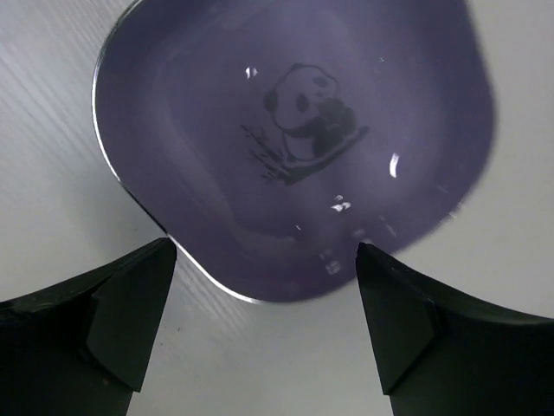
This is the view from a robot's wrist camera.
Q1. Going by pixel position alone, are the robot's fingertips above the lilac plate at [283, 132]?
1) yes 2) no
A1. 2

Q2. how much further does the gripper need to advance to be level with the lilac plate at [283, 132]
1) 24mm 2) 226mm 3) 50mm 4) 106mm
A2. 3

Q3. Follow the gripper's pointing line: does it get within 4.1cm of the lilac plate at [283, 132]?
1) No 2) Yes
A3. 2

